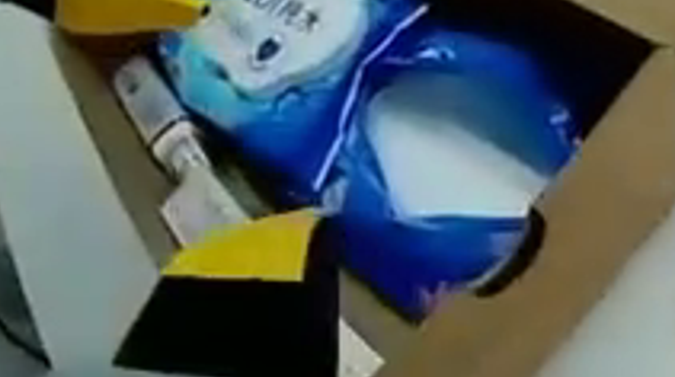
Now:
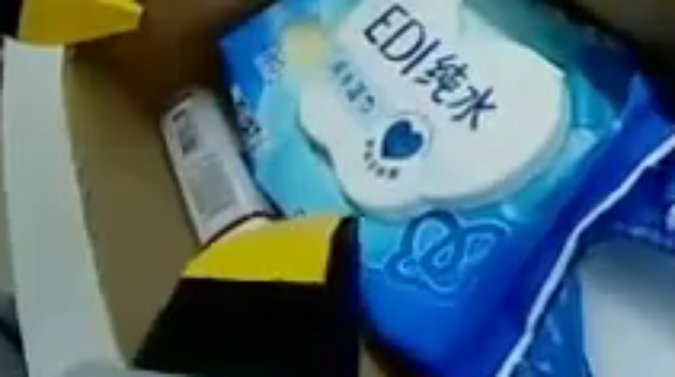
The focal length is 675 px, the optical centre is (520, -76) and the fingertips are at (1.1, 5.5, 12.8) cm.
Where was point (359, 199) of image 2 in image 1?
[245, 90]
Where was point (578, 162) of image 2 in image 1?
[365, 37]
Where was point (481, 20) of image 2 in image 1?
out of view
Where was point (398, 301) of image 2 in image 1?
[267, 134]
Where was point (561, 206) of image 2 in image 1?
[355, 62]
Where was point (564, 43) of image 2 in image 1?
out of view
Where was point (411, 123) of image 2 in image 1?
[273, 38]
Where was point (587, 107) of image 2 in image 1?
[374, 9]
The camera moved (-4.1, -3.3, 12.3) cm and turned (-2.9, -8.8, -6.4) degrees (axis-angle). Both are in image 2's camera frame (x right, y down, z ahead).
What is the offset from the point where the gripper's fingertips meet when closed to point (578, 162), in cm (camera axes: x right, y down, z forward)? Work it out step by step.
Match in image 1: (365, 37)
Lens distortion: small
Without the rotation = (365, 37) rotated by (2.9, 8.8, 6.4) degrees = (462, -12)
Disparity in y = -12 - 162 = -174 px
Pixels from centre = -12 - (-76) = 64 px
Depth = (focal length × move down - pixels from centre × move ahead) / disparity = (675 × (-3.3) - 64 × 12.3) / (-174) = (-2227.5 - 787.2) / (-174) = -3014.7 / (-174) = 17.3 cm
Right of the camera ≈ 1.6 cm
Down from the camera ≈ 6.4 cm
From the fingertips = (right, down, depth) - fingertips = (1.6, 6.4, 17.3) - (1.1, 5.5, 12.8) = (0.5, 0.9, 4.5) cm
Is that point where the fingertips would close? no
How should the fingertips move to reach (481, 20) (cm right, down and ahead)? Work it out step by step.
Match in image 1: out of view, so can't triangulate
Depth by eye ≈ 22.3 cm
Right of the camera = (x - centre x) × depth / focal length = (481 - 520) × 22.3 / 675 = -1.3 cm
Down from the camera = (y - centre y) × depth / focal length = (20 - (-76)) × 22.3 / 675 = 3.2 cm
From the fingertips = (right, down, depth) - fingertips = (-1.3, 3.2, 22.3) - (1.1, 5.5, 12.8) = (-2.4, -2.3, 9.5) cm
Is that point where the fingertips would close? no
